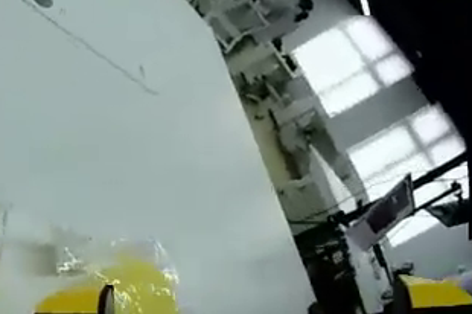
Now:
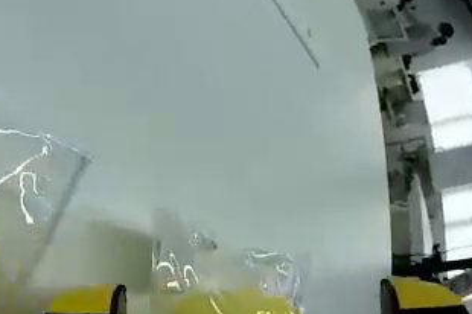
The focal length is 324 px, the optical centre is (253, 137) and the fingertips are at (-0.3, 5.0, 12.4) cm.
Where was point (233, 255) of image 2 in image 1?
[104, 243]
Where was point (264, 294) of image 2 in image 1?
[137, 265]
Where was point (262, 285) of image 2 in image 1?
[133, 259]
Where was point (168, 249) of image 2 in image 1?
[65, 250]
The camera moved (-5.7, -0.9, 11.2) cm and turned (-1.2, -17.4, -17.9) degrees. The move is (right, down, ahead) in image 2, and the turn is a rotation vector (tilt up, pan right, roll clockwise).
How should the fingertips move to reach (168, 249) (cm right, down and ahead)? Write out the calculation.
In image 1: (65, 250)
Lens distortion: significant, but it mostly cancels in the depth
With the camera's turn undone = (65, 250) rotated by (1.2, 17.4, 17.9) degrees = (159, 188)
Parallax in y = 188 - 249 = -61 px
Pixels from centre = 188 - 137 = 51 px
Depth = (focal length * move down - pixels from centre * move ahead) / parallax = (324 * (-0.9) - 51 * 11.2) / (-61) = (-291.6 - 571.2) / (-61) = -862.8 / (-61) = 14.1 cm
Right of the camera ~ -4.0 cm
Down from the camera ~ 5.2 cm
From the fingertips = (right, down, depth) - fingertips = (-4.0, 5.2, 14.1) - (-0.3, 5.0, 12.4) = (-3.7, 0.2, 1.7) cm
Would the fingertips close on that exact spot? no
